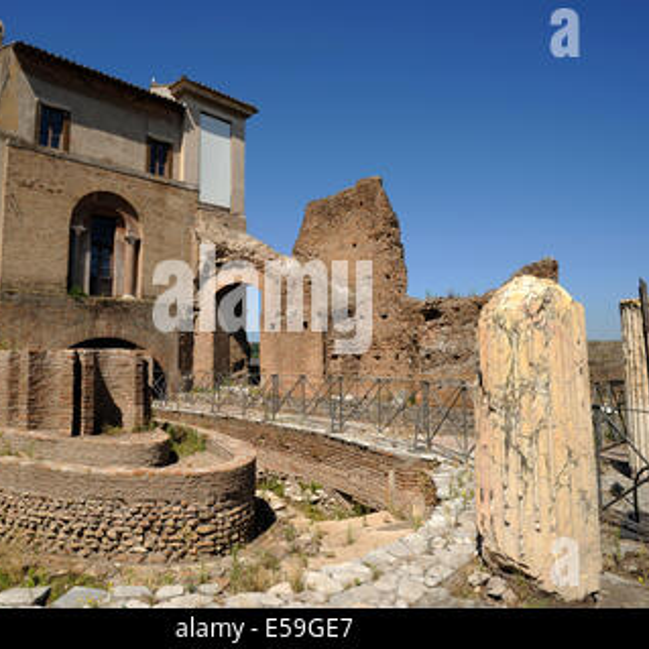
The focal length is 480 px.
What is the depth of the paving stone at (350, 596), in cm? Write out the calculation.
Edges: (328, 599), (378, 599)
True size ≈ 34.3 cm
Size in pixels = 378 - 328 = 50 px
Distance from the camera = focal length × true size / size in pixels = 480 × 34.3 / 50 = 329.3 cm
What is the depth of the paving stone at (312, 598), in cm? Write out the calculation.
Edges: (299, 596), (328, 596)
True size ≈ 19.8 cm
Size in pixels = 328 - 299 = 29 px
Distance from the camera = focal length × true size / size in pixels = 480 × 19.8 / 29 = 327.7 cm
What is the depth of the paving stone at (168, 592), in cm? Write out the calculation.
Edges: (153, 595), (187, 590)
True size ≈ 26.5 cm
Size in pixels = √((187 - 153)² + (595 - 590)²) = 34 px
Distance from the camera = focal length × true size / size in pixels = 480 × 26.5 / 34 = 374.1 cm
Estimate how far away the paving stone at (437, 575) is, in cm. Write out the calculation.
Edges: (425, 584), (451, 568)
True size ≈ 23.0 cm
Size in pixels = √((451 - 425)² + (584 - 568)²) = 31 px
Distance from the camera = focal length × true size / size in pixels = 480 × 23.0 / 31 = 356.1 cm
